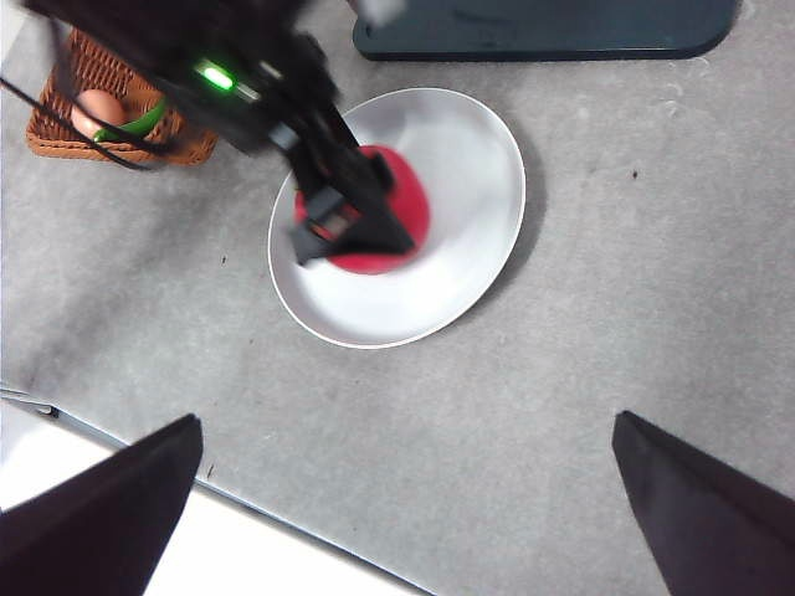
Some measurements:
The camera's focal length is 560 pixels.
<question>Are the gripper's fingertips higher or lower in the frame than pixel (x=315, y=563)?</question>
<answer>higher</answer>
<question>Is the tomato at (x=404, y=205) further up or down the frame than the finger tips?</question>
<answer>up</answer>
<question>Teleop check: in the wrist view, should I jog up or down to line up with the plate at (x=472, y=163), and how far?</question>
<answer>up: 0.8 inches</answer>
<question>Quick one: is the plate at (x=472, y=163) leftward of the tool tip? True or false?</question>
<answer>false</answer>
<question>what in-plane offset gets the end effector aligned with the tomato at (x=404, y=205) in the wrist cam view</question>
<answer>left: 0.1 inches, then up: 0.0 inches</answer>
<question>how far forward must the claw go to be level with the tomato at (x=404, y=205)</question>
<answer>9.1 inches</answer>
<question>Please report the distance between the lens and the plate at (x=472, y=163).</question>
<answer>14.4 inches</answer>
